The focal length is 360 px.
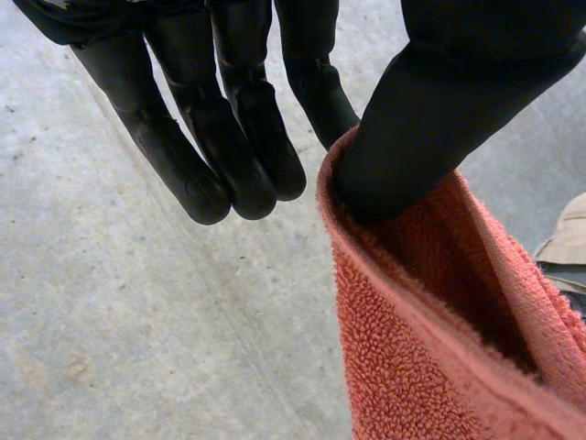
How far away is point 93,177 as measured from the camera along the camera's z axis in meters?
0.643

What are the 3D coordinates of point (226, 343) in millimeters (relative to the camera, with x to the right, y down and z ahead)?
(-124, 221, 661)

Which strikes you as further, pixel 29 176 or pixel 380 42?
pixel 380 42

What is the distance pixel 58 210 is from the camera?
0.613m

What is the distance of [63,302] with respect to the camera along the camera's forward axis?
58.4 centimetres

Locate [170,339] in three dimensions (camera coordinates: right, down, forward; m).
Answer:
(-0.216, 0.205, 0.629)

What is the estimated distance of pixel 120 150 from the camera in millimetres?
669

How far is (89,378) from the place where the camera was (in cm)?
57.3

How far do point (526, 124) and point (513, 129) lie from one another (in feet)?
0.223

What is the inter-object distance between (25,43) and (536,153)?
50.23 inches

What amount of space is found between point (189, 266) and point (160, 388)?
0.694 feet

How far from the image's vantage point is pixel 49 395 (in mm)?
550

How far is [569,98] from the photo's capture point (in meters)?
1.162

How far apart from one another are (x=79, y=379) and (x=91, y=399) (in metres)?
0.037

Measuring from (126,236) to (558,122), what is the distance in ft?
4.190

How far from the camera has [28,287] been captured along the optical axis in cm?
57.2

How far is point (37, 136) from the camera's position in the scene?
62.6cm

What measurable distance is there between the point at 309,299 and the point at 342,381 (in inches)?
7.05

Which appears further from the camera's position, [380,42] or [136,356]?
[380,42]

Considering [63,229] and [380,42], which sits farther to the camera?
[380,42]

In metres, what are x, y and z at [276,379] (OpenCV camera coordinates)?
(-0.034, 0.297, 0.679)
